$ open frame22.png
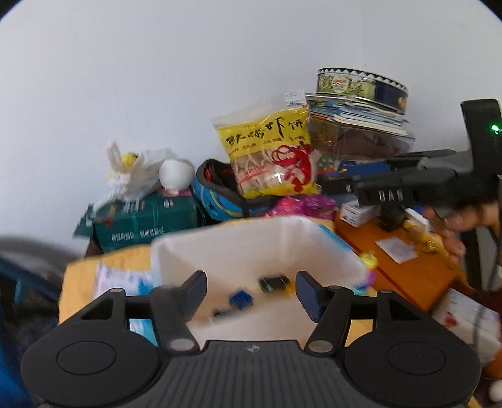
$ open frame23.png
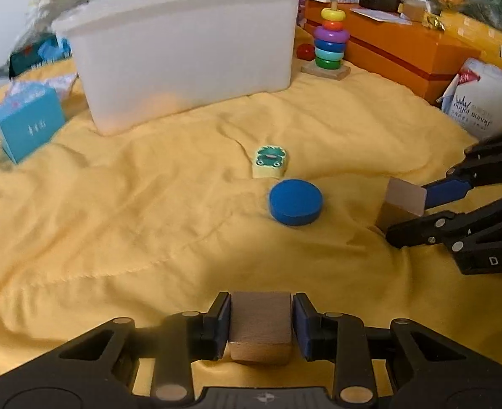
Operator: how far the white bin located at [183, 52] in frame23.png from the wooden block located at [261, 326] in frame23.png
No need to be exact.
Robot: 25 centimeters
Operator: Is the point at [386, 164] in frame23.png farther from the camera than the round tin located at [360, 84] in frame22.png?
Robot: No
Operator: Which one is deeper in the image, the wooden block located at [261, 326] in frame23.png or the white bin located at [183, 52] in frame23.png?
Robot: The white bin
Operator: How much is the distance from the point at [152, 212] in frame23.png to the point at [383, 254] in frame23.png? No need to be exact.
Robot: 15 centimeters
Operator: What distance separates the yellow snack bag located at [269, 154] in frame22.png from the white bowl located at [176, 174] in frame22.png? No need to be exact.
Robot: 23 centimeters
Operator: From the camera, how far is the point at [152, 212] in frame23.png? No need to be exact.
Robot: 21 centimeters
